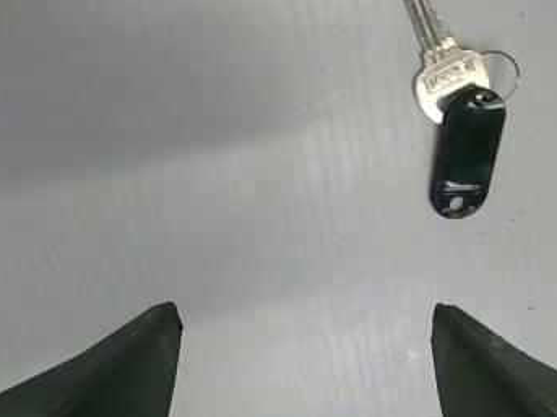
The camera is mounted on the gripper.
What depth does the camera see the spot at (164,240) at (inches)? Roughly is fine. It's about 8 in away.
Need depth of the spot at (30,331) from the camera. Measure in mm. That's 217 mm.
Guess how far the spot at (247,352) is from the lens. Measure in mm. 236 mm.
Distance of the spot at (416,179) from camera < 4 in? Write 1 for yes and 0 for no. 0
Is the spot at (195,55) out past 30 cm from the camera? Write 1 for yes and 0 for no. 0
